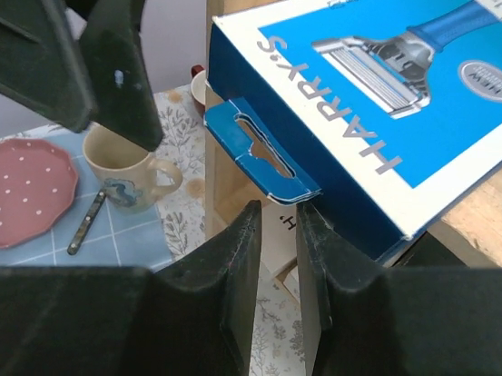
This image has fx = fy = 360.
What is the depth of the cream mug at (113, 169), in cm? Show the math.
Physical size: about 13.6 cm
Edge pixels: (83, 153), (163, 196)
Size in the image = sqrt((163 - 83)^2 + (196 - 153)^2) = 91 px
Distance from the camera = focal length * physical size / size in the image = 360 * 13.6 / 91 = 53.8 cm
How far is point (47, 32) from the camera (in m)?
0.131
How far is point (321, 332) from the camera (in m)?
0.067
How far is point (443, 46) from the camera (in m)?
0.174
